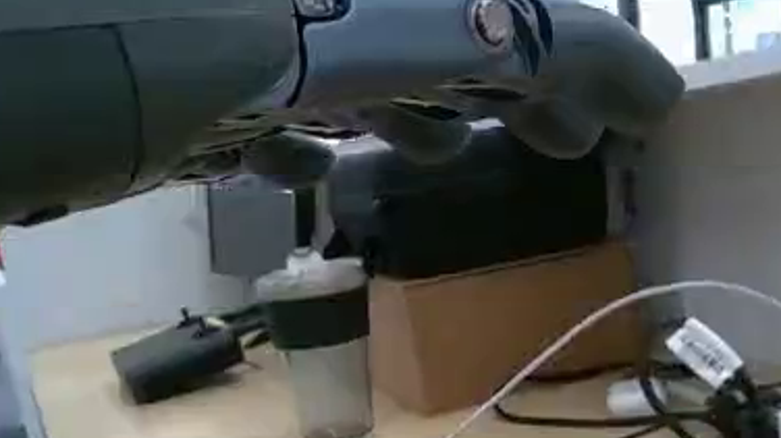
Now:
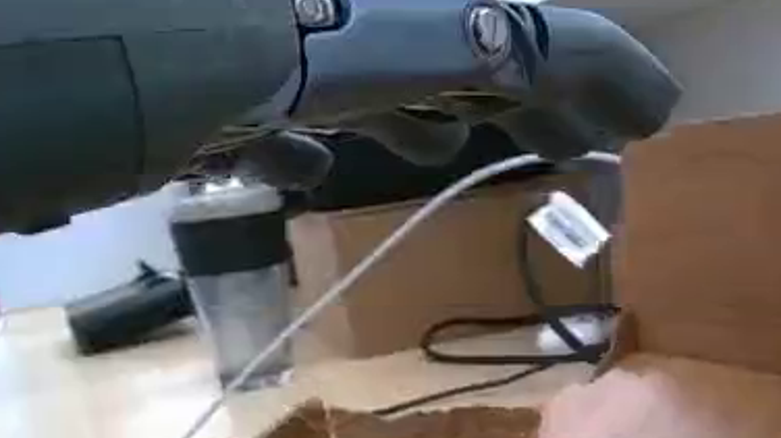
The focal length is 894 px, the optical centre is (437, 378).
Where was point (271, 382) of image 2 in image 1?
out of view
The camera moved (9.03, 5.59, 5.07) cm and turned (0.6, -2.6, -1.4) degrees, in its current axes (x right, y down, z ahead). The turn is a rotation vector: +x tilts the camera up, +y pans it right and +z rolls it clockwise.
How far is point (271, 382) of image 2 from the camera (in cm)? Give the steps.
Match in image 1: out of view, so can't triangulate
Depth by eye ~ 66.1 cm
